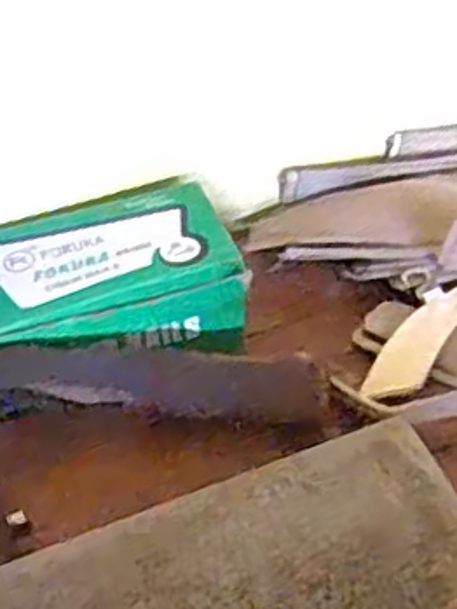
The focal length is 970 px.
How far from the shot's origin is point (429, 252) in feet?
1.542

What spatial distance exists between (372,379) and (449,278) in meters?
0.069

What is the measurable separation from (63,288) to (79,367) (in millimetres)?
37

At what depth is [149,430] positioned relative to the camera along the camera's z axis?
0.409 m

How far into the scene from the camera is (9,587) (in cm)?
35.3

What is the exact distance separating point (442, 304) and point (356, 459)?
0.329ft

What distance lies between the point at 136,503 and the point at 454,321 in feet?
0.549

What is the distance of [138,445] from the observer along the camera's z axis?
1.335 ft

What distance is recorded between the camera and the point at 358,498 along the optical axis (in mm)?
379

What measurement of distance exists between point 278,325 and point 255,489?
0.348ft

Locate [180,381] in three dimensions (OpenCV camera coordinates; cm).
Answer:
(-2.0, 3.3, 41.1)

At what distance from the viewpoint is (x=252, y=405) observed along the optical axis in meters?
0.417

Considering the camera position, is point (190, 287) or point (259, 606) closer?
point (259, 606)

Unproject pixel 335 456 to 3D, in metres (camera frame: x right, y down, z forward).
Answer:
(0.044, 0.062, 0.397)

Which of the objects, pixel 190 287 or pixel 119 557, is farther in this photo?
pixel 190 287

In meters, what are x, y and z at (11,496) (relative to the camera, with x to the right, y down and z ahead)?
(-0.088, 0.078, 0.384)

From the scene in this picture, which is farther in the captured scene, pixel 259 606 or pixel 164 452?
pixel 164 452

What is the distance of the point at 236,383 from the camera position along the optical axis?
41.7cm

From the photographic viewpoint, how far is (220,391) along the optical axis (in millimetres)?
415

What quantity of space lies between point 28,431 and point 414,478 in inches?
6.17

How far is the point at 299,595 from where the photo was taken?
0.353 m
